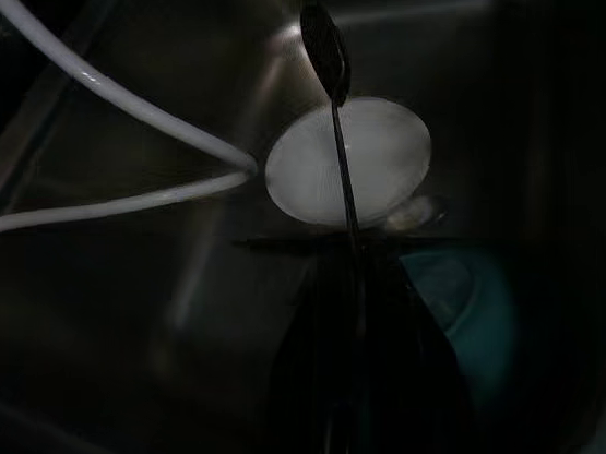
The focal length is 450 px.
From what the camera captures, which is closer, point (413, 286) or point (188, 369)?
point (413, 286)

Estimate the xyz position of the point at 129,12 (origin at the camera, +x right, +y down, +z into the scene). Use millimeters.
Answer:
(-157, -195, 404)

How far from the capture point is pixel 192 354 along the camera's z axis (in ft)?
1.342

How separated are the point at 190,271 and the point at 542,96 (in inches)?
14.10

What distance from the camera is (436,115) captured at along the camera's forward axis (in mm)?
410

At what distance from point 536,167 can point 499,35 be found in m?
0.154

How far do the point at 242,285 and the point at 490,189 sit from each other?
9.31 inches

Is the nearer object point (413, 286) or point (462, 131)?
point (413, 286)

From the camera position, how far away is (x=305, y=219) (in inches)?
15.58

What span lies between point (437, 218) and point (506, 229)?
0.171ft

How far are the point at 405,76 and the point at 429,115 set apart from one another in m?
0.055

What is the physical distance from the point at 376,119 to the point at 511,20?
165 mm

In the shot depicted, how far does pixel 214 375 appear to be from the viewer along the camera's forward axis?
391mm

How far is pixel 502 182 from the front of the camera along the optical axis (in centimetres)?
35.2

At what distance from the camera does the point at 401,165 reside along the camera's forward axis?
38.0 centimetres

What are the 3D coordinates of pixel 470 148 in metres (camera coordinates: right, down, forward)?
(0.145, -0.068, 0.380)

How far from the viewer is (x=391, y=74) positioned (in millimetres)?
447

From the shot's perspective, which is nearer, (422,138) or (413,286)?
(413,286)

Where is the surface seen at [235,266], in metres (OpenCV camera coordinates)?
(-0.066, 0.038, 0.440)

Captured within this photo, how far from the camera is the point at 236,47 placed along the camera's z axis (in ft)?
1.644

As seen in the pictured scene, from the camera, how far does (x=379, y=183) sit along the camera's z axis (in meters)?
0.382
